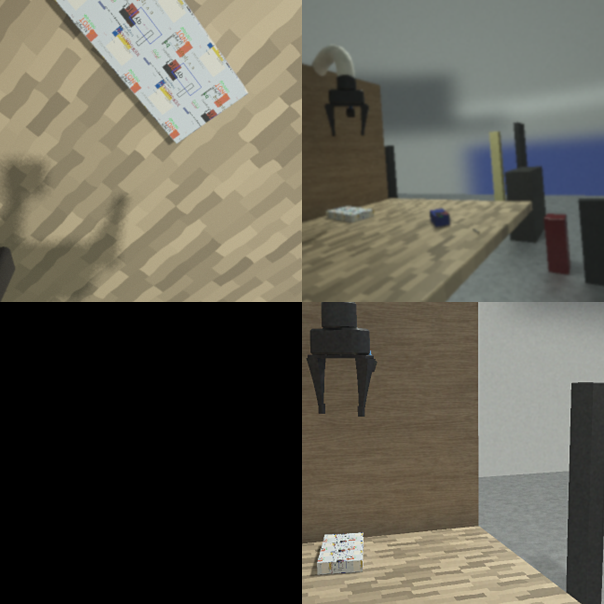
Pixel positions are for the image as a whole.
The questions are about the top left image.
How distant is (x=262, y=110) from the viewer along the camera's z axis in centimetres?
37.8

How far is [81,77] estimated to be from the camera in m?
0.373

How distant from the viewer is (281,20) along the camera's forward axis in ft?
1.123

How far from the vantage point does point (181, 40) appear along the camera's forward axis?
0.332 metres

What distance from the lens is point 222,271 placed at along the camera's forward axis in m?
0.467

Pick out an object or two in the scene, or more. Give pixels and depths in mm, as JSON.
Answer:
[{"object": "box", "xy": [147, 33], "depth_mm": 331}]
